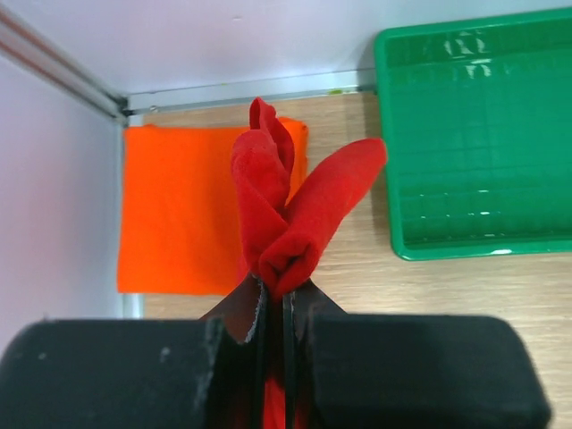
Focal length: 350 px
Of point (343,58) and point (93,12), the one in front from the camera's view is point (93,12).
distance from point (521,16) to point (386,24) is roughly 133 mm
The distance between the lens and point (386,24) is 360 mm.
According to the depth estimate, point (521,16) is 349 mm from the camera.
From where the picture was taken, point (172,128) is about 434 mm away.
